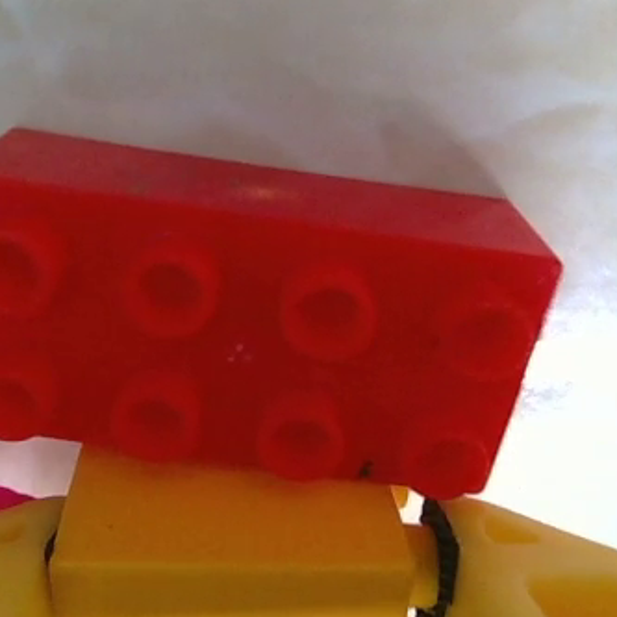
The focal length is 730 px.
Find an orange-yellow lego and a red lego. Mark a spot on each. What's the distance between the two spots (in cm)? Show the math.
Orange-yellow lego: pixel (230, 560), depth ≈ 7.5 cm
Red lego: pixel (241, 308), depth ≈ 7.8 cm
Offset across the image ≈ 2.6 cm
Depth offset = 7.8 - 7.5 = 0.3 cm
Distance = sqrt(offset across the image^2 + depth offset^2) = sqrt(2.6^2 + 0.3^2) = 2.6 cm
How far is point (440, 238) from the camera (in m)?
0.076
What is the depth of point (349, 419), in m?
0.083
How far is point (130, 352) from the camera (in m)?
0.080
